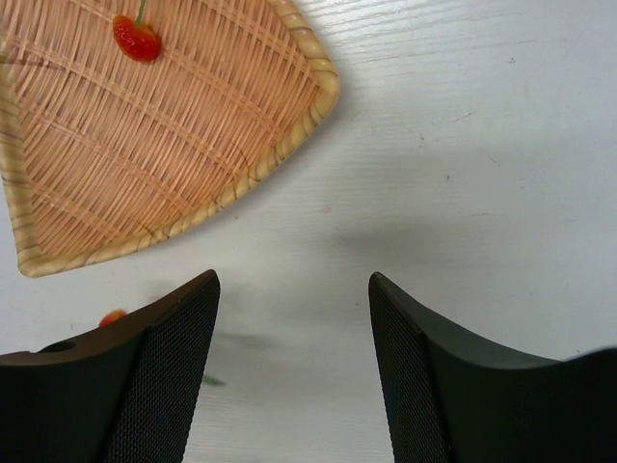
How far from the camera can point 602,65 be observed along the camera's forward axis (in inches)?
7.50

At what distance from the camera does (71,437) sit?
62mm

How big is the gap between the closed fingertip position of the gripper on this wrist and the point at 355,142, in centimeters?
11.5

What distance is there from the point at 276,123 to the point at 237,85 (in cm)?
3.7

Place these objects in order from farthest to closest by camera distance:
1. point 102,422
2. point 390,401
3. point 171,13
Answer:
1. point 171,13
2. point 390,401
3. point 102,422

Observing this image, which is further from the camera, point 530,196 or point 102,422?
point 530,196

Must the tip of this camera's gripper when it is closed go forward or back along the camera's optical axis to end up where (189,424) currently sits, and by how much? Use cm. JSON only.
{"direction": "back", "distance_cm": 3.4}

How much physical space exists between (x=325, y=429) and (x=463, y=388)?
300mm

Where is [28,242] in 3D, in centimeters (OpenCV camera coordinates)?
(-17.8, 0.3, 23.6)

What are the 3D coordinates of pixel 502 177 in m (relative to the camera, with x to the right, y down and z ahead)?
(0.113, -0.035, 0.219)

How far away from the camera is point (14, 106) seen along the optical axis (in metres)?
0.235

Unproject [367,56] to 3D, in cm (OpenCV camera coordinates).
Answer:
(3.3, -10.2, 21.1)

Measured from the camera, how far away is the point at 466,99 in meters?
0.209

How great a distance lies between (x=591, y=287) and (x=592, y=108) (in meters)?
0.108

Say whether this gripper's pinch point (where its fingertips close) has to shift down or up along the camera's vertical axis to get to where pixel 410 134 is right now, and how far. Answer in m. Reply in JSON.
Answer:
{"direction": "up", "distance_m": 0.077}

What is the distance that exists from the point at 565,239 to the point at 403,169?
0.106m

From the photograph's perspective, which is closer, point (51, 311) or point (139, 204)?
point (139, 204)

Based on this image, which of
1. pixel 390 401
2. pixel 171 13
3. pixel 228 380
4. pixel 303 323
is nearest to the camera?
pixel 390 401

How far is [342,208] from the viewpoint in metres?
0.247

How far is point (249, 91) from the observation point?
0.217 metres

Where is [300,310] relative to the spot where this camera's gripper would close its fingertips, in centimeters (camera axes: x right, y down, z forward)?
(0.0, 3.8, 13.4)

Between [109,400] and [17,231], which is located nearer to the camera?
[109,400]

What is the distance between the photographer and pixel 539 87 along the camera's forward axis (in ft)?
0.654

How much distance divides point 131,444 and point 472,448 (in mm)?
67

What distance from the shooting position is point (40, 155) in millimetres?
244

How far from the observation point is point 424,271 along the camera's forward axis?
251mm
